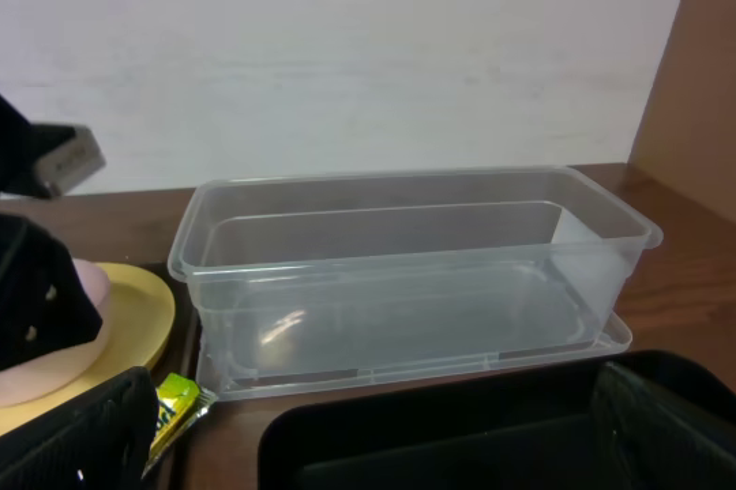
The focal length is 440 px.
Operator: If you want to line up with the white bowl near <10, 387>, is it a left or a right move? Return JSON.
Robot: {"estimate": "left"}
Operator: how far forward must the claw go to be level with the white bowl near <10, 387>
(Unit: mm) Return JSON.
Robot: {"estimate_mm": 131}
